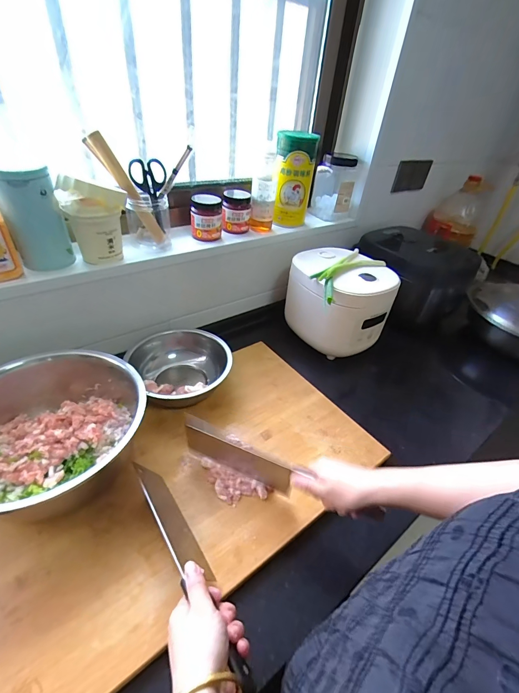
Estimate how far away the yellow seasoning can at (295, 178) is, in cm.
79.5
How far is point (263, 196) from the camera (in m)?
0.74
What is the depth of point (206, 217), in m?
0.69
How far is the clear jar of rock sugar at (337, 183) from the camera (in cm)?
91.2
